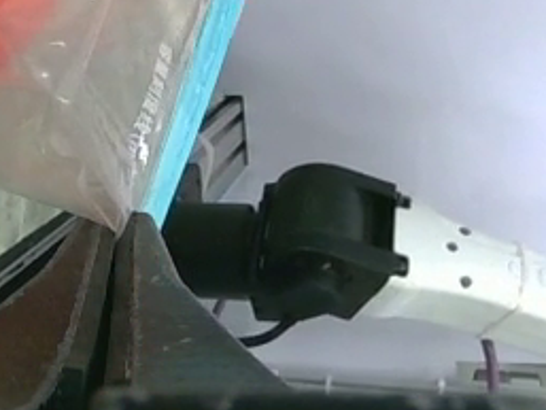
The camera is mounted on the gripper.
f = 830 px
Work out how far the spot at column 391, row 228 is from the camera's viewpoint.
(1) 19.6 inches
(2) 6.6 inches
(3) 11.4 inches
1
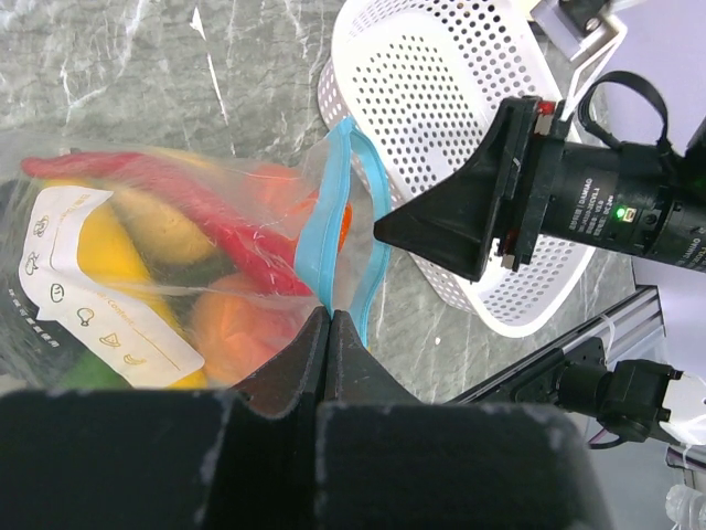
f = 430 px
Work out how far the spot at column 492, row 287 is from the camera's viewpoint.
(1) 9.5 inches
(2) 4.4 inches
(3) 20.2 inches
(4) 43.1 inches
3
